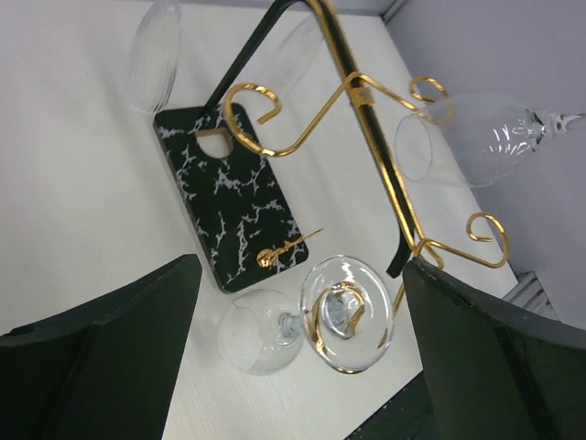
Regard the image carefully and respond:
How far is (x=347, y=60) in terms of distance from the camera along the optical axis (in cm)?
29.3

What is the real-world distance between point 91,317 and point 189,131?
1.444 feet

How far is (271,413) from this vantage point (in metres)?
0.437

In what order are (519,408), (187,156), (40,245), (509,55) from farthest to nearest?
(509,55) > (187,156) > (40,245) > (519,408)

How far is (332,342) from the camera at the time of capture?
21.4cm

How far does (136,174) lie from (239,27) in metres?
0.343

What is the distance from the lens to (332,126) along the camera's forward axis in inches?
25.76

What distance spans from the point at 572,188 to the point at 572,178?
0.021 m

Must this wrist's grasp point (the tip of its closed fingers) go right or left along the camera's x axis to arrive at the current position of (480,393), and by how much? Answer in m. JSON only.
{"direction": "right", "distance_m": 0.043}

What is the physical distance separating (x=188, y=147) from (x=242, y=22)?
0.298 meters

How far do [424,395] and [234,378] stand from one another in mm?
312

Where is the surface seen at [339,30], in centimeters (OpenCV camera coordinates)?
(3.5, -15.8, 29.7)

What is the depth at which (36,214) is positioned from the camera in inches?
15.14

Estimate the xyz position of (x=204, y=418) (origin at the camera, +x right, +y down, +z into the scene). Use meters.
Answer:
(-0.105, 0.223, 0.400)

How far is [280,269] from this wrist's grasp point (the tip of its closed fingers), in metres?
0.344

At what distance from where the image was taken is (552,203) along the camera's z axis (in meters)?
0.751

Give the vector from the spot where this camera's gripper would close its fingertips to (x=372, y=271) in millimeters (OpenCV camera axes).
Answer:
(49, 15, 89)

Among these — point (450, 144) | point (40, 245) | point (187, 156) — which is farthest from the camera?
point (187, 156)

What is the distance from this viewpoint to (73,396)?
7.0 centimetres

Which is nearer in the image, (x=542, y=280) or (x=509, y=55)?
(x=509, y=55)

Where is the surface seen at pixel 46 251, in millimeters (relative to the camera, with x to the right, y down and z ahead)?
(-269, 33, 378)

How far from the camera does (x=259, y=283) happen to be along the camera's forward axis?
0.484m

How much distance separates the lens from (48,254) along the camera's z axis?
1.242 ft

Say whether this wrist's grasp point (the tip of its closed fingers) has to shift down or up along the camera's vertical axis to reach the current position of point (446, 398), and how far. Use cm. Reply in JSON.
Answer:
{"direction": "down", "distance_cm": 3.4}

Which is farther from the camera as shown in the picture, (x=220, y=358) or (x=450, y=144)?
(x=220, y=358)

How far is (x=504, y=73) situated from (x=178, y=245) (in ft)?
2.457
